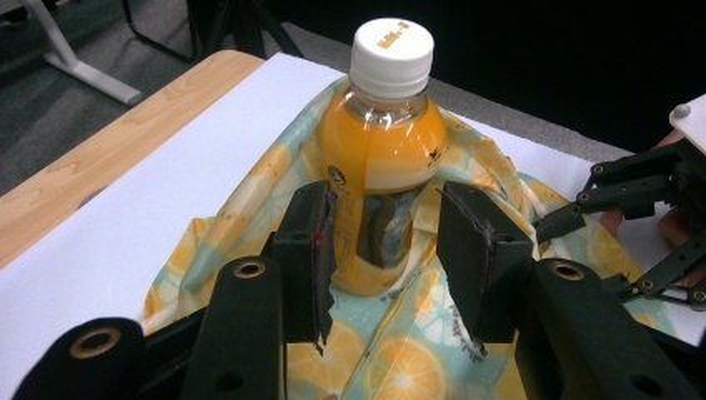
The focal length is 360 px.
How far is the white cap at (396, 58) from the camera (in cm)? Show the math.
True size ≈ 2.8 cm
Endpoints: (352, 53), (429, 63)
Size in the image = √((429 − 352)² + (63 − 53)²) = 78 px
Depth = focal length × true size ÷ size in the image = 360 × 2.8 ÷ 78 = 12.9 cm
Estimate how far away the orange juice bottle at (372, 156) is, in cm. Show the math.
True size ≈ 5.3 cm
Endpoints: (322, 162), (443, 149)
Size in the image = √((443 − 322)² + (162 − 149)²) = 122 px
Depth = focal length × true size ÷ size in the image = 360 × 5.3 ÷ 122 = 15.6 cm
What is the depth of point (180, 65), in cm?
145.2
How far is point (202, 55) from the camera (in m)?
1.254
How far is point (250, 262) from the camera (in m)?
0.075
